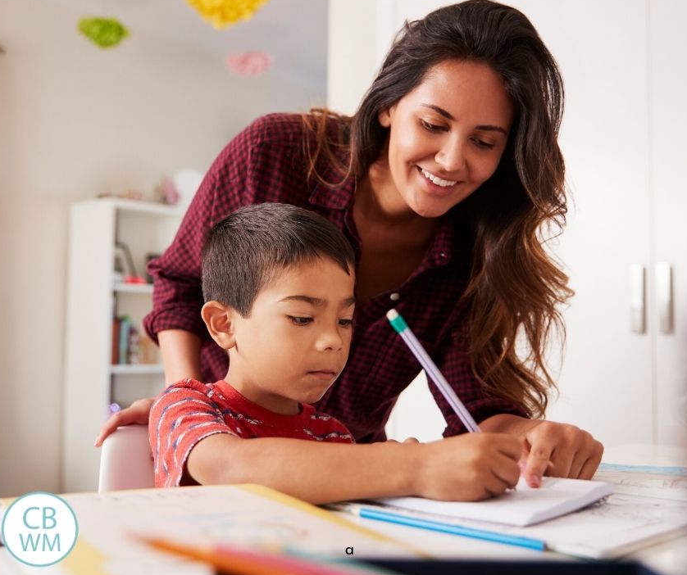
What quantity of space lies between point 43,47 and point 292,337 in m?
3.94

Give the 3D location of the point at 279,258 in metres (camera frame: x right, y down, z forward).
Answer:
(-0.08, -0.04, 0.95)

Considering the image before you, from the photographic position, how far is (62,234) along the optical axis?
172 inches

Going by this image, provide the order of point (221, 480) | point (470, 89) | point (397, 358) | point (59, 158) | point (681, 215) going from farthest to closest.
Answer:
point (59, 158) → point (681, 215) → point (397, 358) → point (470, 89) → point (221, 480)

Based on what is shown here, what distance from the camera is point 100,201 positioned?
419 centimetres

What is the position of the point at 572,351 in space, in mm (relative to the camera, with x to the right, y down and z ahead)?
(716, 201, 2419)

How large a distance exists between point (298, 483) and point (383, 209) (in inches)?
32.1

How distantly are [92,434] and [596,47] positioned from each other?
3157 mm

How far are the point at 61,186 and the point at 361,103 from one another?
339 centimetres

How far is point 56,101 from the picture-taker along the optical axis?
430 centimetres

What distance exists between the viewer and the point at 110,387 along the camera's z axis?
4142 millimetres

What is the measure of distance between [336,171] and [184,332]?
1.24 ft

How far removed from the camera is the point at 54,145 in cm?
429

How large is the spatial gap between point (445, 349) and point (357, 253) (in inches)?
9.4

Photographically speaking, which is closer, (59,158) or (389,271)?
(389,271)

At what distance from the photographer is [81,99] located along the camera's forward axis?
4418 millimetres

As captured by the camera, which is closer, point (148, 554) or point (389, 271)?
point (148, 554)

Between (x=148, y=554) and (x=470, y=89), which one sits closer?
(x=148, y=554)

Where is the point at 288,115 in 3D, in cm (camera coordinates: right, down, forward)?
(-10, -31, 137)

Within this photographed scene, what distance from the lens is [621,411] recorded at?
231 centimetres

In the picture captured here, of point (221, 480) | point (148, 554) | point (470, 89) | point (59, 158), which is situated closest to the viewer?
point (148, 554)

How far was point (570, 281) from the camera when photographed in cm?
242

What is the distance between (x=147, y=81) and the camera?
4.74 m
